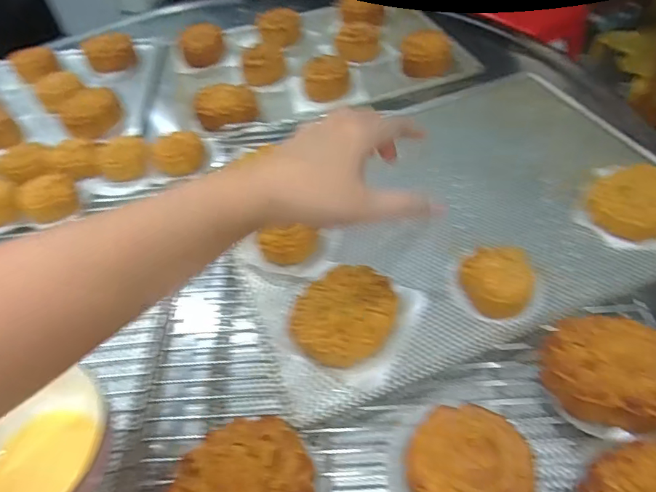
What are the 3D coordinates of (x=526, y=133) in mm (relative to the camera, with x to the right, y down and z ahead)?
(226, -128, 524)

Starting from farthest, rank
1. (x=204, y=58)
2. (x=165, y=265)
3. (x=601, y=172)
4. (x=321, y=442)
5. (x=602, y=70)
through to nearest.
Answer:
(x=602, y=70)
(x=204, y=58)
(x=601, y=172)
(x=321, y=442)
(x=165, y=265)

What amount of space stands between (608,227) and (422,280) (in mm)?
177

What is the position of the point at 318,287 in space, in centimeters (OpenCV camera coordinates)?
(-0.8, 3.4, 37.9)

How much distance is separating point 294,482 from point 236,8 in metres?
0.94

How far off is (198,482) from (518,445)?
19.4cm

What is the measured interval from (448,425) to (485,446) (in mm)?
24

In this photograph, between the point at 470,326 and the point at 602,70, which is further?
the point at 602,70

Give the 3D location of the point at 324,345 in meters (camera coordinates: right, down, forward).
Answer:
(-0.003, 0.074, 0.342)

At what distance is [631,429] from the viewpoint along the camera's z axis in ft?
0.93

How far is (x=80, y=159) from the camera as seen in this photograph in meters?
0.54

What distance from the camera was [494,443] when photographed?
28.0cm

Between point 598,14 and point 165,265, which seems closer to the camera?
point 165,265

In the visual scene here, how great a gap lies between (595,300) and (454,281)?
0.11 meters

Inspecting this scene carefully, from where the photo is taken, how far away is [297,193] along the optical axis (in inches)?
10.93

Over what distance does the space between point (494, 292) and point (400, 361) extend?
0.319ft

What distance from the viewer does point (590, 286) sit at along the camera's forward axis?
15.30 inches

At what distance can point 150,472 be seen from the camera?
12.93 inches

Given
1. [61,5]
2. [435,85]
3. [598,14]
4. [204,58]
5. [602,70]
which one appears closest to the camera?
[435,85]

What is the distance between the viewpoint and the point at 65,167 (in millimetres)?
528

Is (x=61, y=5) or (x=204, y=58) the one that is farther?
(x=61, y=5)

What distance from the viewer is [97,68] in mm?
771

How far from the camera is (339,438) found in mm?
348
